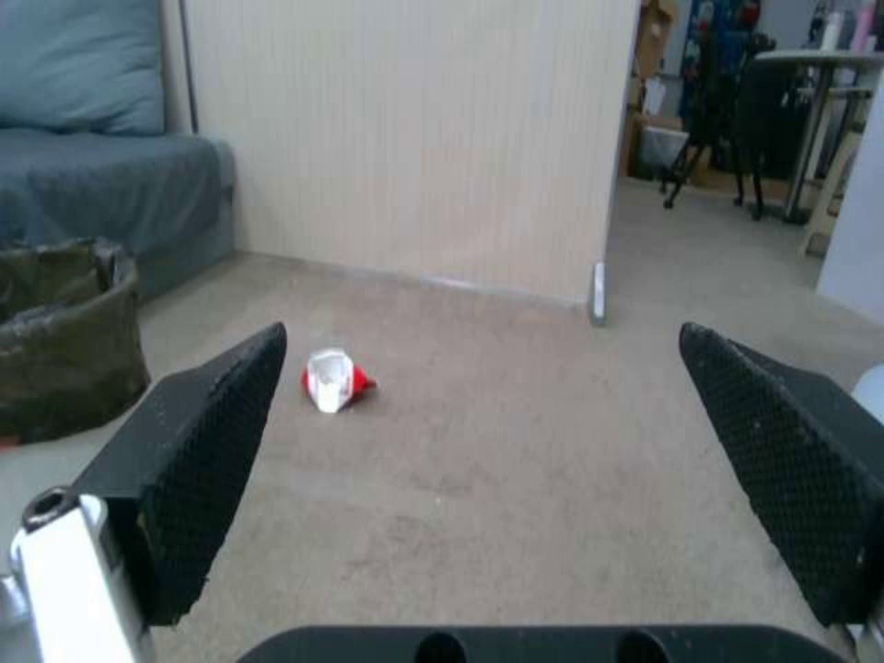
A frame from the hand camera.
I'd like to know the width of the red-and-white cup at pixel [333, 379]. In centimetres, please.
roughly 10.2 centimetres
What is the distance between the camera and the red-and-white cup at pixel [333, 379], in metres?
roughly 0.849 metres
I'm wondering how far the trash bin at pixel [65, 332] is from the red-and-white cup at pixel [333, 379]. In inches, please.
roughly 16.9 inches
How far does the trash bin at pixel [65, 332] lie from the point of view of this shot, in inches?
roughly 18.6 inches
